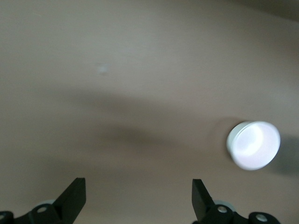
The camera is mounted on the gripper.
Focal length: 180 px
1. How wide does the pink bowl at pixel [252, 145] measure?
0.131 m.
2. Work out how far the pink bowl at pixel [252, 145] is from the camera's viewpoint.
0.471 m.
